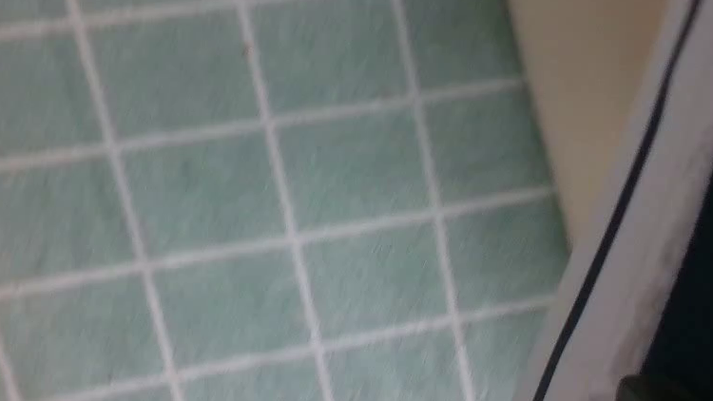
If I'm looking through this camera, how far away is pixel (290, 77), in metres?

It's 0.266 metres away.

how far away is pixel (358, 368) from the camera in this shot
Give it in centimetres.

Roughly 28.3 centimetres from the viewpoint.

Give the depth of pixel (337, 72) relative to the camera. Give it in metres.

Roughly 0.269 metres from the viewpoint.

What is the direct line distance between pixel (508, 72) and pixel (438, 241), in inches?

approx 2.3 inches

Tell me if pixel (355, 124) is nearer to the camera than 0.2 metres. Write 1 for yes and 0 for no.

0

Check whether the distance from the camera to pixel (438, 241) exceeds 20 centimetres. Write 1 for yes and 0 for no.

1

